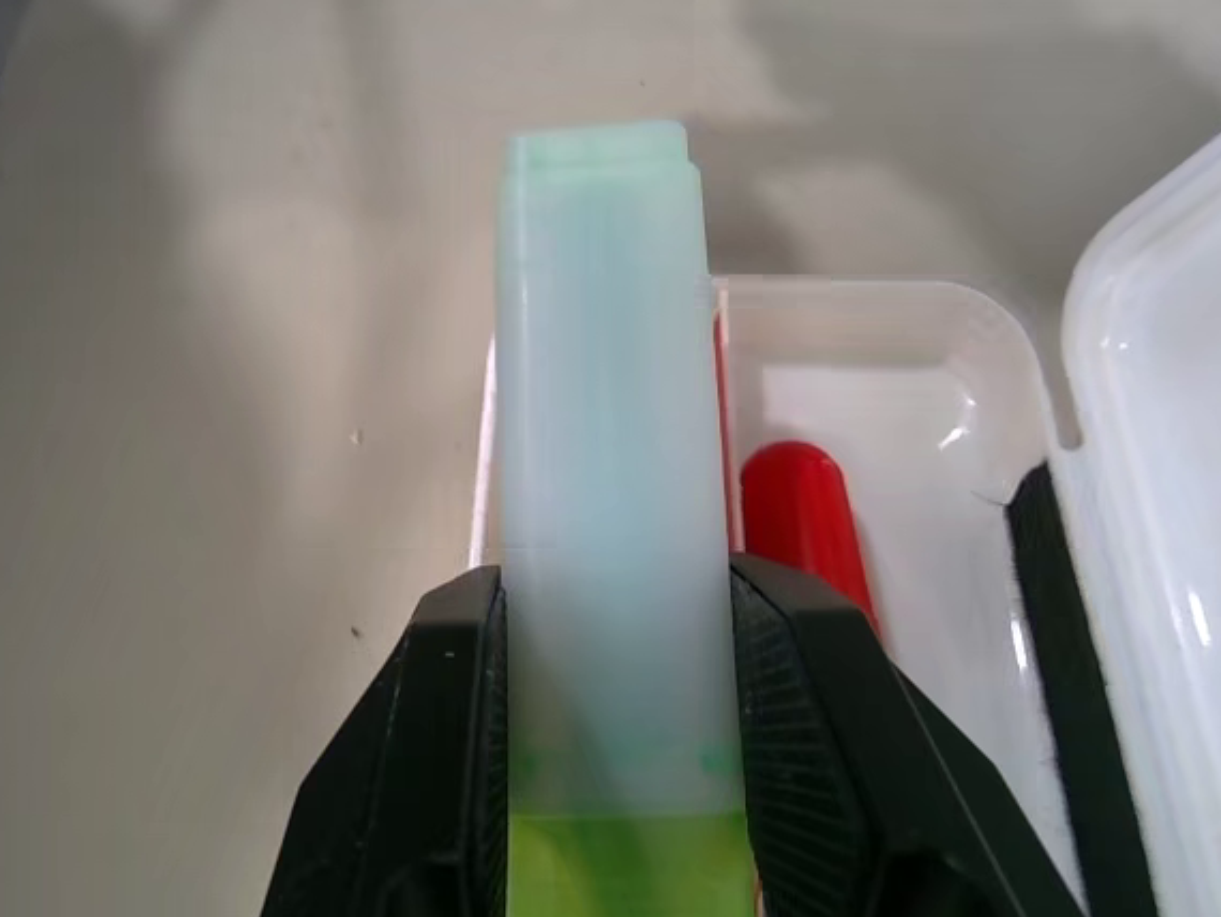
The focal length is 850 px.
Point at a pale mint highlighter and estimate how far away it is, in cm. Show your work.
Position in the image: (630, 858)
Edge pixels: (505, 577), (727, 574)
Span in pixels = sqrt((727 - 505)^2 + (577 - 574)^2) = 222 px
True span: about 2.3 cm
Depth = focal length * true span / span in pixels = 850 * 2.3 / 222 = 8.8 cm
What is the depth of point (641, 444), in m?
0.092
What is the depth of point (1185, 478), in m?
0.145
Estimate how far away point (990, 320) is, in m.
0.170
